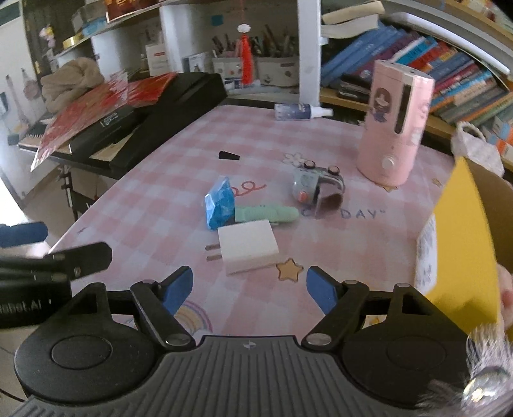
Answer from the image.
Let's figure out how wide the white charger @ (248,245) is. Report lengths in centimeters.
It measures about 5.1 cm.
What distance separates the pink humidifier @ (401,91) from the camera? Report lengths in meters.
Roughly 0.205 m.
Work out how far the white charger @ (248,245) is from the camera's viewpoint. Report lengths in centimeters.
I'd estimate 21.7 cm.
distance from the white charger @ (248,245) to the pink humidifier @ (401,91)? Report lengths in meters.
Looks like 0.241 m.
